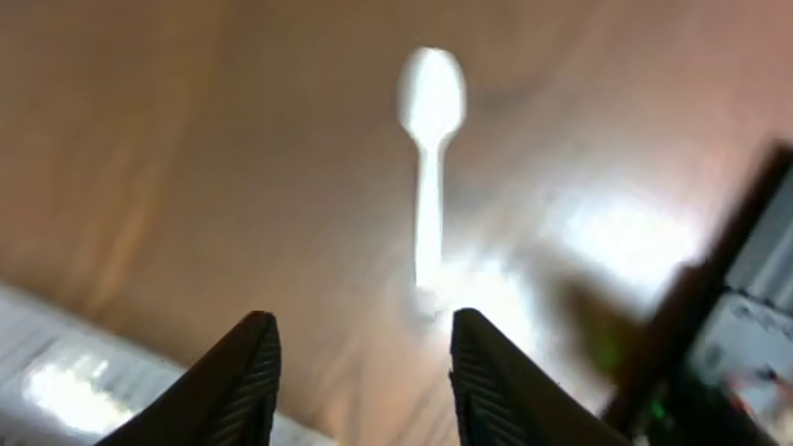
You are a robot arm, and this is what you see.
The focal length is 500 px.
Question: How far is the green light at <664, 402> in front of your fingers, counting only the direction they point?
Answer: 18.2 centimeters

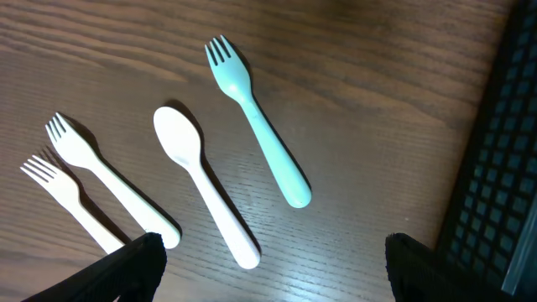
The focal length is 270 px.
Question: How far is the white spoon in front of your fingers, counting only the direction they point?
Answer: 12.6 centimeters

